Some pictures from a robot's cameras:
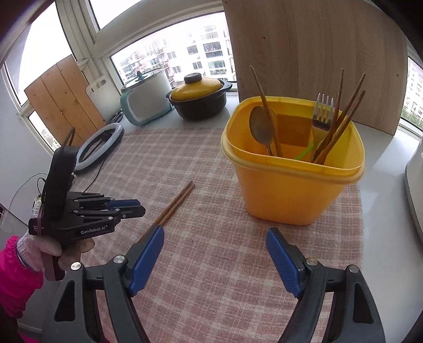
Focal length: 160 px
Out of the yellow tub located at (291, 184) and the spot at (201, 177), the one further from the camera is the spot at (201, 177).
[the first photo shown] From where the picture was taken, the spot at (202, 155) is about 0.344 m away.
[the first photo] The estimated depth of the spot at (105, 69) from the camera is 0.508 m.
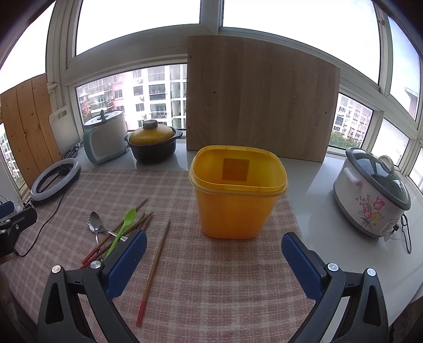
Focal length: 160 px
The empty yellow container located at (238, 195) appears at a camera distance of 0.206 m.
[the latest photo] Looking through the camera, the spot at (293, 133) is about 0.514 m away.
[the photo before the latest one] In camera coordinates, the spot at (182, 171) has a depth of 0.330 m.
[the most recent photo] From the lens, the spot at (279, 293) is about 0.210 m away.
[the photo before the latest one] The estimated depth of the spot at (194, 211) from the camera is 0.270 m.
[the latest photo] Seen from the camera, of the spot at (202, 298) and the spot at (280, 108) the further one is the spot at (280, 108).
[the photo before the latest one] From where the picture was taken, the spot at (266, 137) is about 0.202 m away.
